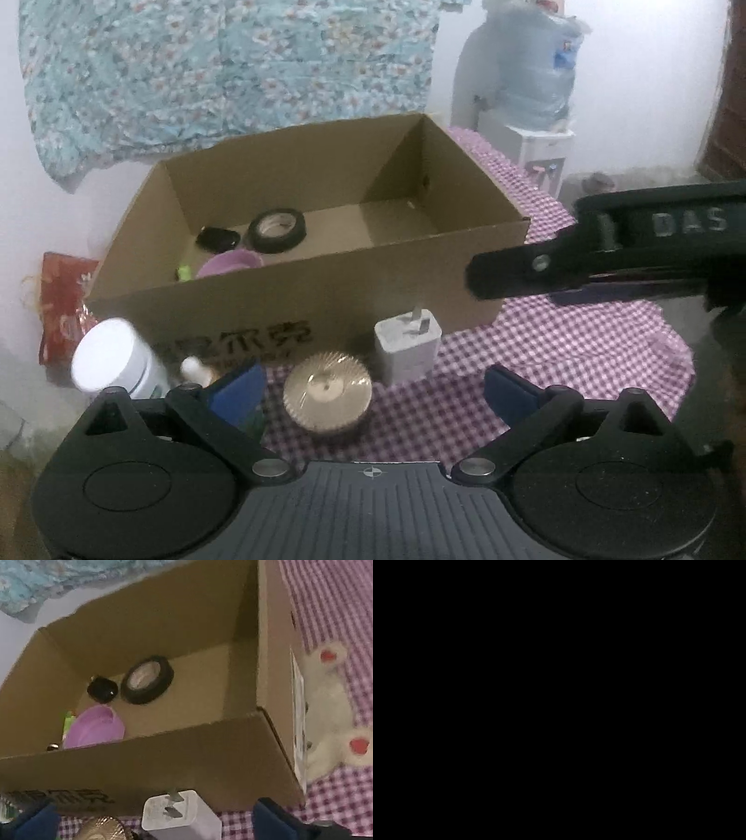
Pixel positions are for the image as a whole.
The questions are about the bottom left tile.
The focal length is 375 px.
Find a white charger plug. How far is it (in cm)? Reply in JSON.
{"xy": [181, 823], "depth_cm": 24.1}
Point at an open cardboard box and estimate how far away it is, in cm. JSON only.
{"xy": [139, 768], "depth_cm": 24.7}
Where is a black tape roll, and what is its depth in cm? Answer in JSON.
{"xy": [147, 679], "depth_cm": 43.7}
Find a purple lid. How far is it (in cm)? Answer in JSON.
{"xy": [94, 726], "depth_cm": 41.7}
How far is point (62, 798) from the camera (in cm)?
32.7
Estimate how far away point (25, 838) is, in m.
0.10
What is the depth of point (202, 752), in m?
0.22
